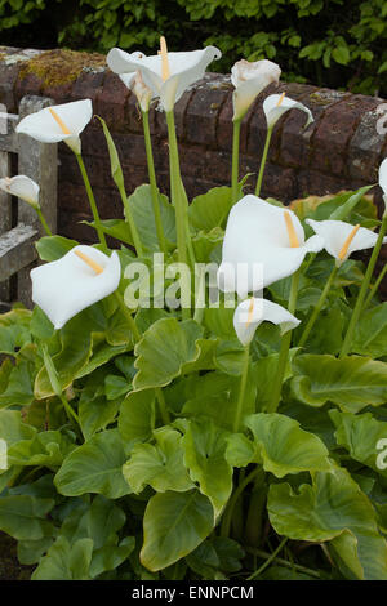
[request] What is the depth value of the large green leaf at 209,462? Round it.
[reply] 1.63 meters
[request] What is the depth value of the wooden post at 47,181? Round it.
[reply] 2.30 meters
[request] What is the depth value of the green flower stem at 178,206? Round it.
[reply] 1.76 meters
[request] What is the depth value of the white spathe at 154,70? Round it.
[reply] 1.66 meters
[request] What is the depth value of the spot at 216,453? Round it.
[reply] 1.65 meters
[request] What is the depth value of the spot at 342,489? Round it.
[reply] 1.62 meters
